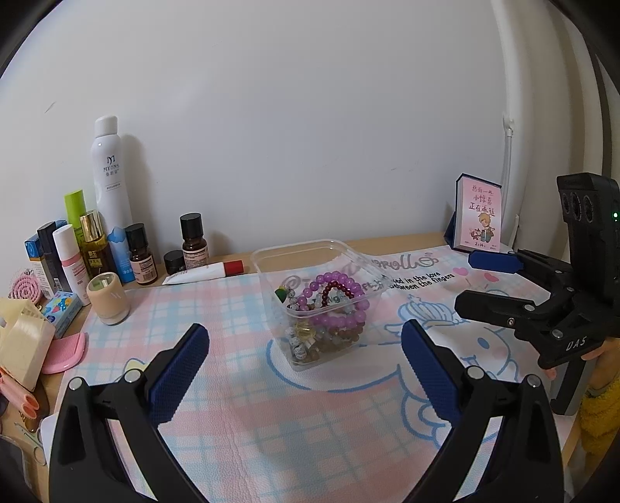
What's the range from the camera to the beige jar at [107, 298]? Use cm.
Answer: Somewhere near 18.4 centimetres.
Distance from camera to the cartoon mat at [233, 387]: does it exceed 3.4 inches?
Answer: Yes.
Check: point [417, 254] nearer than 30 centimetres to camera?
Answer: No.
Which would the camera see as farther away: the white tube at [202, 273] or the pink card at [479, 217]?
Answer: the pink card
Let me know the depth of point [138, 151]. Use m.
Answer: About 0.256 metres.
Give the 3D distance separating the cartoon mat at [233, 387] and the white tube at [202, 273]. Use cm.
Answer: Somewhere around 17.3 centimetres.
